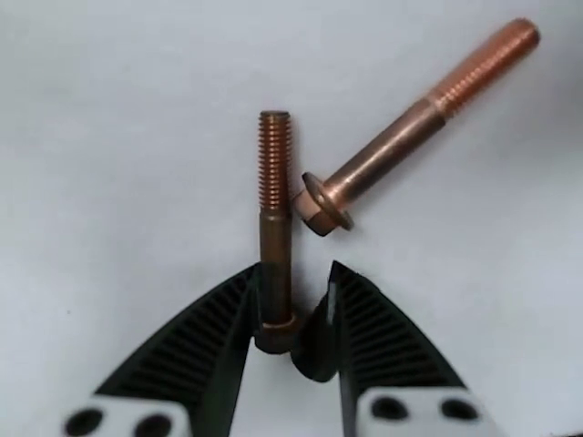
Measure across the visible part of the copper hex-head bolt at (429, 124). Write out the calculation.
True size ≈ 7.4 cm
Opposite edges: (303, 218), (535, 47)
Size in the image = √((535 − 303)² + (218 − 47)²) = 288 px
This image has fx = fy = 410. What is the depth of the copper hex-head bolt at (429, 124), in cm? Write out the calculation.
Depth = focal length × true size / size in the image = 410 × 7.4 / 288 = 10.5 cm
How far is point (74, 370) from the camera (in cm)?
16.0
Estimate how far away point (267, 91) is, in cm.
11.7
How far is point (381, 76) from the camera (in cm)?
11.4
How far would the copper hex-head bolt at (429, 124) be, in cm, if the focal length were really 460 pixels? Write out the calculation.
Depth = focal length × true size / size in the image = 460 × 7.4 / 288 = 11.8 cm
